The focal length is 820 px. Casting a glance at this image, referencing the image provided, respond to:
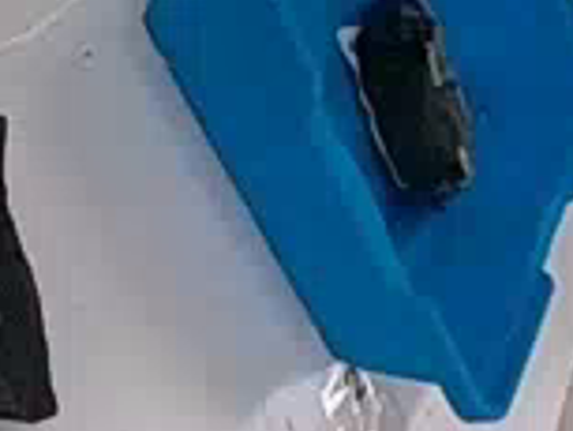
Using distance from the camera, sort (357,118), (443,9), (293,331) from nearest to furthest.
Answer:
(293,331), (357,118), (443,9)

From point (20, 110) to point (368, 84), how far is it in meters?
0.206

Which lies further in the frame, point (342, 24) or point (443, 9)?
point (443, 9)

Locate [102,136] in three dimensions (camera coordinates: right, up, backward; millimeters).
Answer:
(-68, 29, -299)

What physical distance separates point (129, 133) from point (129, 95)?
0.015 m

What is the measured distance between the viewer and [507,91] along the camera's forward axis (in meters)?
0.566

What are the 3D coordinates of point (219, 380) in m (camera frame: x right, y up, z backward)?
(-0.027, -0.066, -0.320)

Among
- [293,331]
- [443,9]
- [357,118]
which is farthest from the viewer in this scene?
[443,9]

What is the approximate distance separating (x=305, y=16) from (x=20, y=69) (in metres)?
0.181

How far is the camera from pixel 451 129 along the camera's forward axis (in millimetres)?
415

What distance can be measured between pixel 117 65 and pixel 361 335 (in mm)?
152

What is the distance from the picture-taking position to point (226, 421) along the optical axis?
12.59 inches

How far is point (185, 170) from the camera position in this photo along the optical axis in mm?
331

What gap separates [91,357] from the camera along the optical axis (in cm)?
27.2

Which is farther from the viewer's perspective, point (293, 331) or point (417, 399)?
point (417, 399)

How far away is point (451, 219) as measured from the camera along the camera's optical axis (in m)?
0.488

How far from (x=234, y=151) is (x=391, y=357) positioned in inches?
4.37

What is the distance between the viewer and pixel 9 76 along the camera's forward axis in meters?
0.272

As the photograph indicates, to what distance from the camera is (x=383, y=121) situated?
42.8cm

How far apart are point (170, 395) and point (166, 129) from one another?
0.105 metres

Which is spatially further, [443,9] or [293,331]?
[443,9]

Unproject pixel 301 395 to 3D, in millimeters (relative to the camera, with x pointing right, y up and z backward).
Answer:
(6, -81, -361)

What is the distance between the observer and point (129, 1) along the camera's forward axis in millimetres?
326
